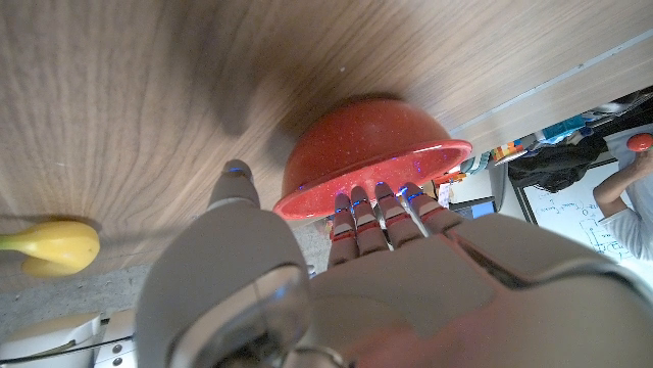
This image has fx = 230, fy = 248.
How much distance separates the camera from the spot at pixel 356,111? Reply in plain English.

Estimated at 13.3 cm.

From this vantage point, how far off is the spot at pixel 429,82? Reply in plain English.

16.7 cm.

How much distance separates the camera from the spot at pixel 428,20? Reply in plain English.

Its depth is about 11.4 cm.

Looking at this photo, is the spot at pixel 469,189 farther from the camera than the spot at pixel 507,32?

Yes.

